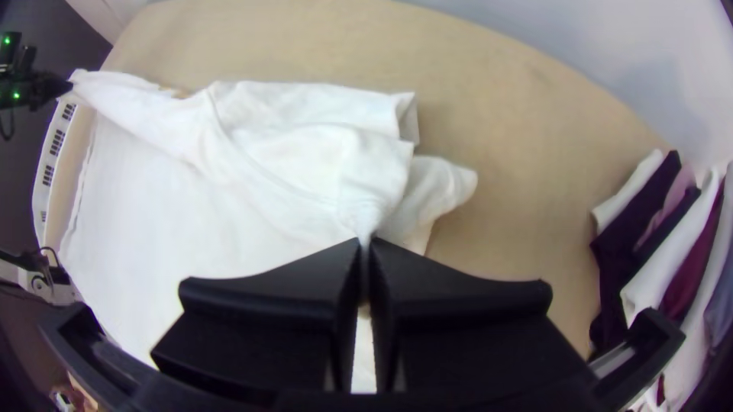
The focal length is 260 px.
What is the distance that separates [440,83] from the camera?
0.235 metres

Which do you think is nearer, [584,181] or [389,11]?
[584,181]

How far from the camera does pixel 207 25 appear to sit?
0.990 feet

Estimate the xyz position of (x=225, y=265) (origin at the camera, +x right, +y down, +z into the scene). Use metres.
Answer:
(-0.133, 0.085, 0.210)

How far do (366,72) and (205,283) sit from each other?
0.242 meters

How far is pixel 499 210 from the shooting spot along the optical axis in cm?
20.1

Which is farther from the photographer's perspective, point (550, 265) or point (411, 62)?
point (411, 62)

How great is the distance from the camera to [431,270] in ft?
0.202

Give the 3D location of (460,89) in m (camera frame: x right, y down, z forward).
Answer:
(0.089, -0.082, 0.232)

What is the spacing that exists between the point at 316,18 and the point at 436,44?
0.146 meters

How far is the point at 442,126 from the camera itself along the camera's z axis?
0.736ft

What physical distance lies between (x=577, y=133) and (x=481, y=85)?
0.396 ft

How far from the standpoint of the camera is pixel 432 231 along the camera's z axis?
0.203 meters

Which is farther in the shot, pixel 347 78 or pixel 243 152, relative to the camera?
pixel 347 78

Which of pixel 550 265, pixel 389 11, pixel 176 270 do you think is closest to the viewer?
pixel 550 265

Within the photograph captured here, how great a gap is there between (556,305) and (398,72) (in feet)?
0.893

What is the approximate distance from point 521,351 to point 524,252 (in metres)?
0.197

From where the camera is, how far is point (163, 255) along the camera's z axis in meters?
0.217

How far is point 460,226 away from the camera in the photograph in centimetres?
20.1

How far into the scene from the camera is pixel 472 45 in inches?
9.63

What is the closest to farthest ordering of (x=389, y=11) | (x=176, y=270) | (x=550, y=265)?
(x=550, y=265) → (x=176, y=270) → (x=389, y=11)

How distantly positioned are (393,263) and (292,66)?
0.821 feet

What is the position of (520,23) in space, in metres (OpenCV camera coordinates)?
(0.209, -0.207, 0.268)
